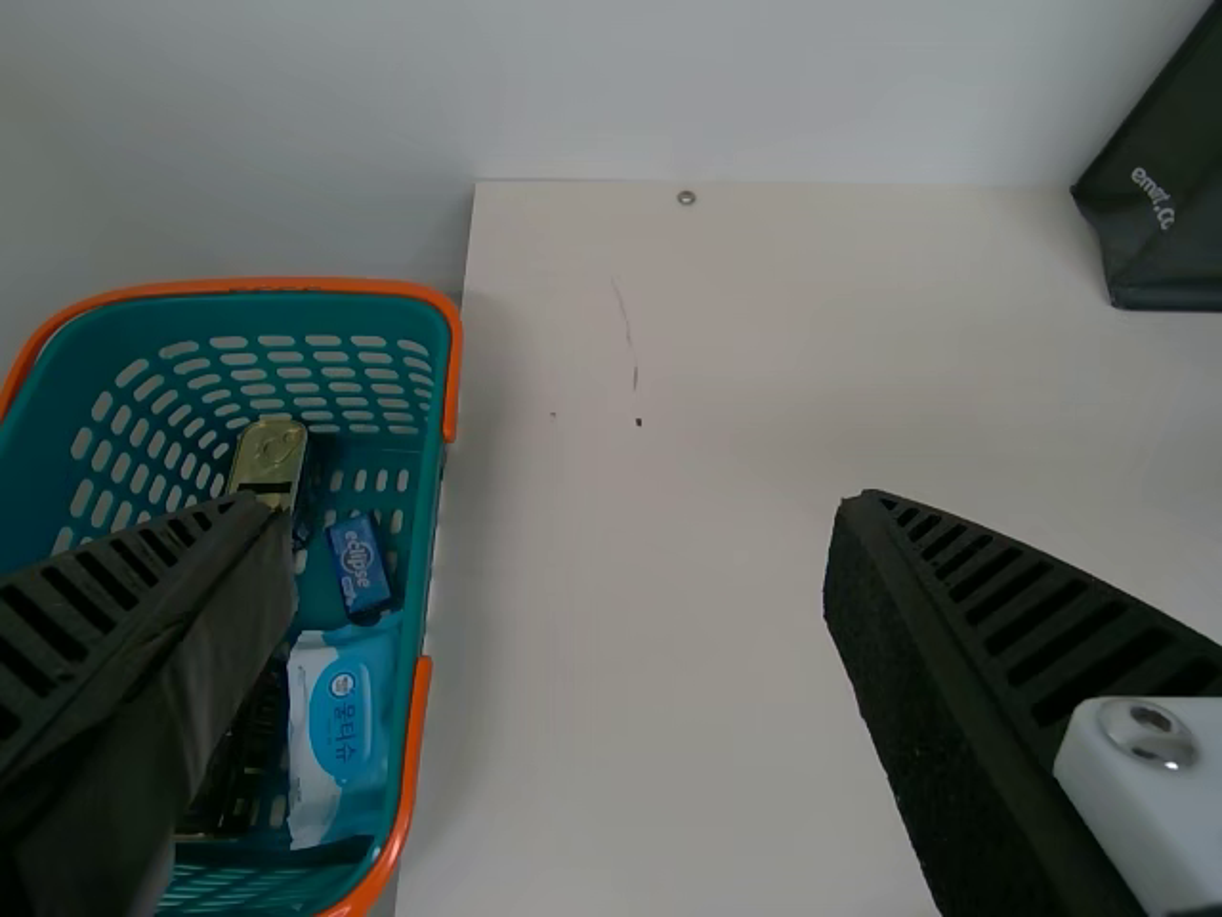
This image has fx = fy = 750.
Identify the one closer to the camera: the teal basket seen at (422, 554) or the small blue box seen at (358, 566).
teal basket

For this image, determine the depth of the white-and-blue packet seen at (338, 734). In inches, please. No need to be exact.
19

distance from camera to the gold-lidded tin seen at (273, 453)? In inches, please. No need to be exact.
23

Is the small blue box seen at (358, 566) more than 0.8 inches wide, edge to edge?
yep

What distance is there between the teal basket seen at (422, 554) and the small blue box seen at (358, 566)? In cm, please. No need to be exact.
19

